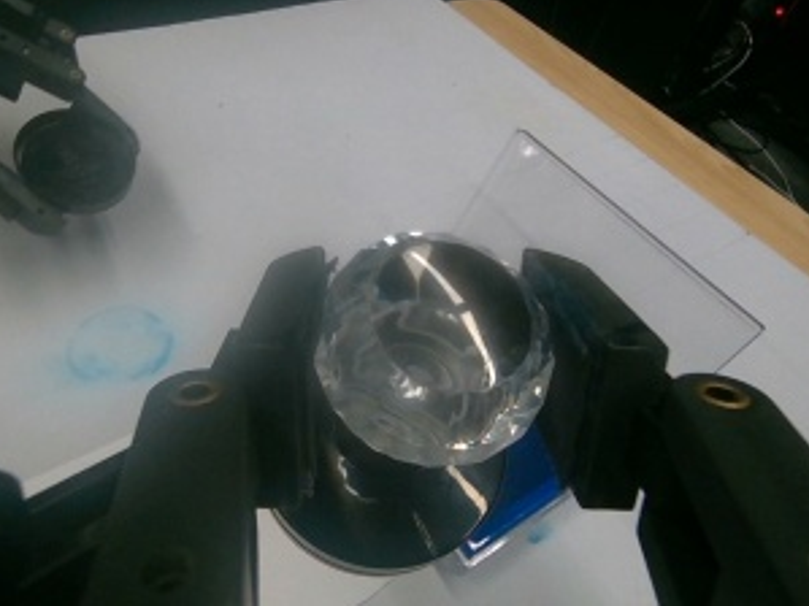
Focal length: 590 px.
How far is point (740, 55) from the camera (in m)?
1.68
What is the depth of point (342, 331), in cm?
8.9
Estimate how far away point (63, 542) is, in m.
0.06
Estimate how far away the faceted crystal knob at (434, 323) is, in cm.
9.1
